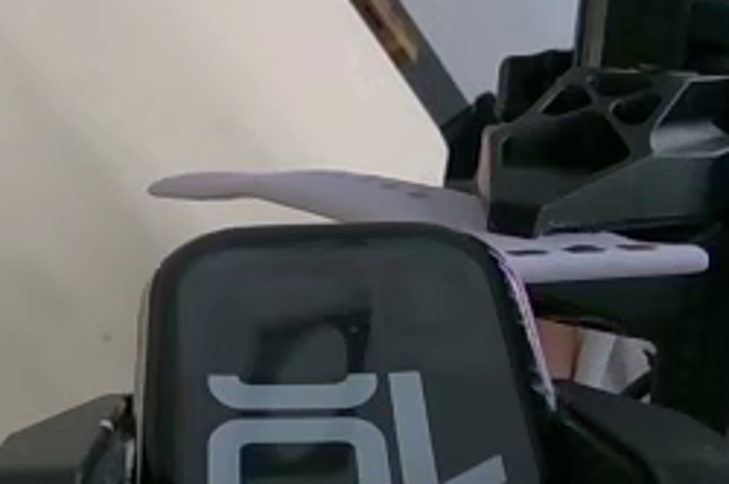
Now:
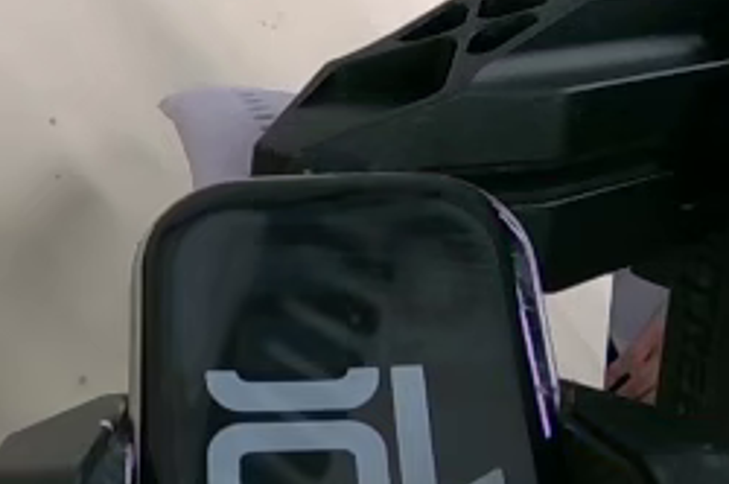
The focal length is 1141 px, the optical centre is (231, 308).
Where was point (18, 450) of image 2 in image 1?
on the gripper
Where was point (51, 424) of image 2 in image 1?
on the gripper
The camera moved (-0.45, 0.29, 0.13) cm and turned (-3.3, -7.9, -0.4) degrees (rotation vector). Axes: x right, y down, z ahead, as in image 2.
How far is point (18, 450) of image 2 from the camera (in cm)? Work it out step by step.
Match in image 1: it moves with the camera, so can't triangulate
Estimated depth ≈ 8.8 cm
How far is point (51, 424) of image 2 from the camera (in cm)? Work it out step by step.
Match in image 1: it moves with the camera, so can't triangulate
Estimated depth ≈ 9.4 cm
